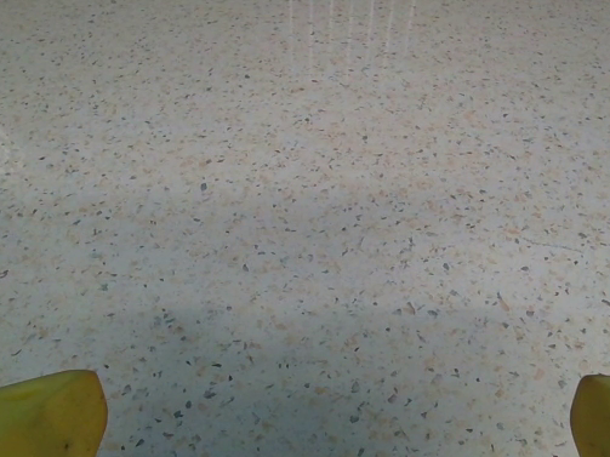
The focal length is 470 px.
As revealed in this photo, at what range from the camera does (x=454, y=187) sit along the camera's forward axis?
243mm

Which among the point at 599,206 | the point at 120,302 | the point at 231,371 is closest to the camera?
the point at 231,371

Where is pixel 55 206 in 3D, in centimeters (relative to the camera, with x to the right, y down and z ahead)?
(-12.2, -1.1, 23.6)

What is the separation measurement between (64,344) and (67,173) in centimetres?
10.3

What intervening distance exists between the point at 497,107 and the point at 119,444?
26.9 centimetres

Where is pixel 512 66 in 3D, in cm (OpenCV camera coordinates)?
(14.6, -11.4, 32.2)

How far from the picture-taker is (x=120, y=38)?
348 millimetres

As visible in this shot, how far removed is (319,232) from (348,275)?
0.028m

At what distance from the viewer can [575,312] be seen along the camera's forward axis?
19.3 centimetres

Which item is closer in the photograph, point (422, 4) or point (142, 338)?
point (142, 338)

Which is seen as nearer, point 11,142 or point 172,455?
point 172,455

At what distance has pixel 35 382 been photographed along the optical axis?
88mm

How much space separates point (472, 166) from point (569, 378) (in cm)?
12.2

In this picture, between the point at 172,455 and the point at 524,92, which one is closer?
the point at 172,455

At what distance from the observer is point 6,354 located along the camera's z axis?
0.607 ft

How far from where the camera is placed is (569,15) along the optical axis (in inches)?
14.82

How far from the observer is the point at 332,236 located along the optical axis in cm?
22.2

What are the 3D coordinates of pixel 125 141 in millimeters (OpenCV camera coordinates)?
(-100, -49, 269)

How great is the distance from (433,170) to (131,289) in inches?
6.35

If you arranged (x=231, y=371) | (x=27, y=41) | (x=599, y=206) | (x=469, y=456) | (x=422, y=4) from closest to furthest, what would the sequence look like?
(x=469, y=456) → (x=231, y=371) → (x=599, y=206) → (x=27, y=41) → (x=422, y=4)

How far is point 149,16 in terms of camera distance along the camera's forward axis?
37.0cm

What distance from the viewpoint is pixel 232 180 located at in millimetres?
248

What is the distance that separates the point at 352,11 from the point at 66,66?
21.5 cm
